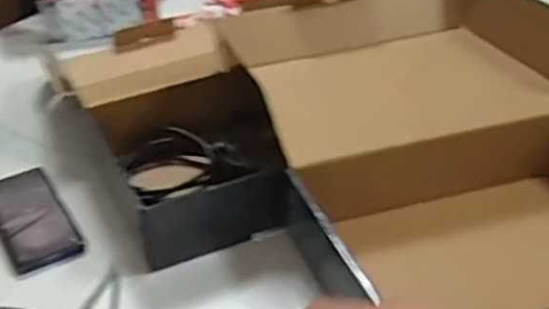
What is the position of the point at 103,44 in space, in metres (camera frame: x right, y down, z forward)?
(-0.276, -0.177, 1.122)

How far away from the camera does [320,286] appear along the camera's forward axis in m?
0.665

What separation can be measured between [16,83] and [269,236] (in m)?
0.547

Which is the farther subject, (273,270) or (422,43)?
(422,43)

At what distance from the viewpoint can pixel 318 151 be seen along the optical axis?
3.149 ft

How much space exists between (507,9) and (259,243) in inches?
16.65

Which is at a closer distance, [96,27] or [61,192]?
[61,192]

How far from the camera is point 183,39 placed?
1.095 meters

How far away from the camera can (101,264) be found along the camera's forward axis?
2.290 ft

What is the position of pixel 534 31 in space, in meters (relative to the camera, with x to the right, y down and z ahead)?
(0.296, -0.142, 0.857)

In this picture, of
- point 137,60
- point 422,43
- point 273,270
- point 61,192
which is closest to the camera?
point 273,270

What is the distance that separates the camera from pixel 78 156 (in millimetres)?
854

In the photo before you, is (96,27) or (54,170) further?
(96,27)

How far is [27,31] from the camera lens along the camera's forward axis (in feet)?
4.001

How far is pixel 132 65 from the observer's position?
1.117m

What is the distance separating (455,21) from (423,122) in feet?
0.523

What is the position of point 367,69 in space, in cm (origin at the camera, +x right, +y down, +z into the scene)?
(11.5, -10.6, 90.8)

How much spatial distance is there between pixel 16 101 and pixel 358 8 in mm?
508

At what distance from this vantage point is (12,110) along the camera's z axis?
99.7 cm

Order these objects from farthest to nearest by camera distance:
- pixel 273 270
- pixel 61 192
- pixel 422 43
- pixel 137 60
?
pixel 137 60, pixel 422 43, pixel 61 192, pixel 273 270

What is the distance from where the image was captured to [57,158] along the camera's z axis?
0.857 metres

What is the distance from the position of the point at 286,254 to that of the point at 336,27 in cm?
36.0

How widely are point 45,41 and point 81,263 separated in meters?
0.642
